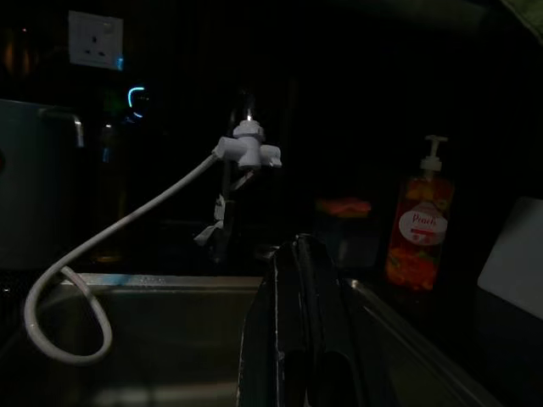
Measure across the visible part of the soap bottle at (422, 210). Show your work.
Actual size ~ 26.3 cm
Edge pixels: (406, 287), (439, 137)
Size in pixels = sqrt((439 - 406)**2 + (287 - 137)**2) = 154 px
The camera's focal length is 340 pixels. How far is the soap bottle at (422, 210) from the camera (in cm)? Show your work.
Distance from the camera = focal length * actual size / size in pixels = 340 * 26.3 / 154 = 58.1 cm
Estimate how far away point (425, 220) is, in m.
0.57
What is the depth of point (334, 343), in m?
0.07
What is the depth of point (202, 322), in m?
0.56
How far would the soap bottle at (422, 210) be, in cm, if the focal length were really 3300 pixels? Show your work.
Distance from the camera = focal length * actual size / size in pixels = 3300 * 26.3 / 154 = 563.6 cm
